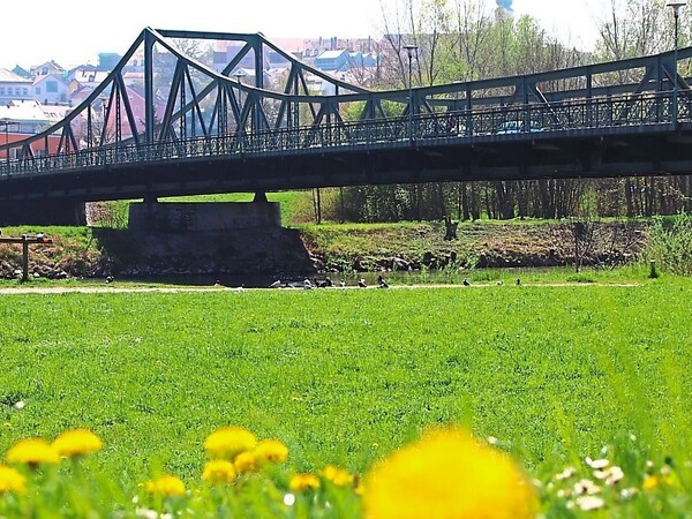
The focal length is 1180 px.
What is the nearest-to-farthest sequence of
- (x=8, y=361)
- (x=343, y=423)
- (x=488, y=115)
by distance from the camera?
(x=343, y=423) < (x=8, y=361) < (x=488, y=115)

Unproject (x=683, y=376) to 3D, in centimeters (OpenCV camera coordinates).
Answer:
(328, 114, 1144)

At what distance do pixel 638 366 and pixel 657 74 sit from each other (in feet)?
104

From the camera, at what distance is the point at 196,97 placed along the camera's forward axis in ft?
237

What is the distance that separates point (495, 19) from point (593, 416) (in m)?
72.2

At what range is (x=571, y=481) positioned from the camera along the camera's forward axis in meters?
3.51

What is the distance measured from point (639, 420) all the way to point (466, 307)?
15406mm

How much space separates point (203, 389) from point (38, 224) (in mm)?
61382

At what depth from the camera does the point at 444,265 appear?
174 ft

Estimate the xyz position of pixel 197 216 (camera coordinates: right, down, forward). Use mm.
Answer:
(-7347, -2144, 58582)

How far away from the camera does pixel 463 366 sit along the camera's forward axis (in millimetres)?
12784

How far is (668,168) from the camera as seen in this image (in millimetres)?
37704

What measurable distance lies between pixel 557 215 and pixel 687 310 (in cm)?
4790

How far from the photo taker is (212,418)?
10521 mm

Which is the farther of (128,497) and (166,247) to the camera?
(166,247)

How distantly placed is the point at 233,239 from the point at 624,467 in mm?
53572

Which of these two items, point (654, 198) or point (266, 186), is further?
point (654, 198)

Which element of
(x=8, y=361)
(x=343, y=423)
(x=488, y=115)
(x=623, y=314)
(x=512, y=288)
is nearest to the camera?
(x=343, y=423)

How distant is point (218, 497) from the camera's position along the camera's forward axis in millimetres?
3645

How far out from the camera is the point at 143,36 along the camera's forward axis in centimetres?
7201

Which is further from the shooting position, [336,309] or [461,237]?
[461,237]

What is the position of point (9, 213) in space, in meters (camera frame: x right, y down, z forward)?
(-20.66, -2.80, 72.73)

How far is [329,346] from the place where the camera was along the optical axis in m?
14.4
